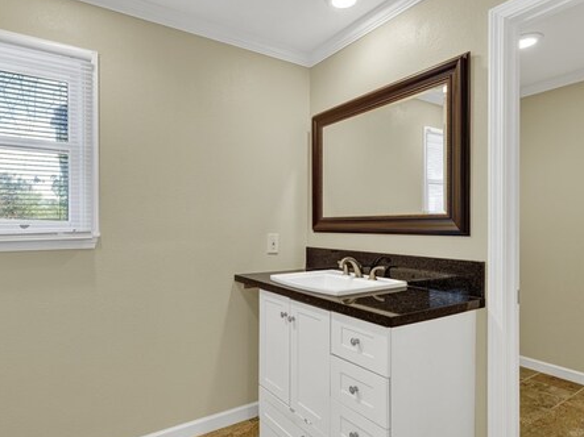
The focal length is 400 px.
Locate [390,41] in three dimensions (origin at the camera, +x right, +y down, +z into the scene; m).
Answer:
(0.52, -0.93, 2.13)

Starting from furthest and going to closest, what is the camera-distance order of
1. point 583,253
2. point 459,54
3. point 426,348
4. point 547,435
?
1. point 583,253
2. point 547,435
3. point 459,54
4. point 426,348

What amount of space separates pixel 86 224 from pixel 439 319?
1.65 metres

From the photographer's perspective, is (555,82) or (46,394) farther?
(555,82)

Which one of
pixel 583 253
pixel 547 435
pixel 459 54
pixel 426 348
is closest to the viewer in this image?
pixel 426 348

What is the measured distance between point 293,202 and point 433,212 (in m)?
1.02

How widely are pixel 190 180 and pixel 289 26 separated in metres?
1.07

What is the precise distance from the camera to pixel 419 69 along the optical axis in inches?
77.8

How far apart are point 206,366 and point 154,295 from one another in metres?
0.53

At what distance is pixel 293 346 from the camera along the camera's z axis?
1881mm

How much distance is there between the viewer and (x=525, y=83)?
324 centimetres

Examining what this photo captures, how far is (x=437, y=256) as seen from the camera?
1.88 m

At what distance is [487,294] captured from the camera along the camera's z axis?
1.65 meters

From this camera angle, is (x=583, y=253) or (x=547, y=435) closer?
(x=547, y=435)

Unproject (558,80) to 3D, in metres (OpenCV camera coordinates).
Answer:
(2.04, -1.05, 3.10)

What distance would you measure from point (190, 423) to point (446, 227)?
5.74 feet

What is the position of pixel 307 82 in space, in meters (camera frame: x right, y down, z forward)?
(0.11, -0.93, 2.76)

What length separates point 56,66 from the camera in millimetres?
1888

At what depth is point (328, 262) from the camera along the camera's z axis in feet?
8.33

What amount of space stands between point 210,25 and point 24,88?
1.03m

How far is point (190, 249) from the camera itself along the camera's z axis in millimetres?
2270

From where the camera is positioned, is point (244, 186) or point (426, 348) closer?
point (426, 348)

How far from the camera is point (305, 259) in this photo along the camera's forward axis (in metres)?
2.76
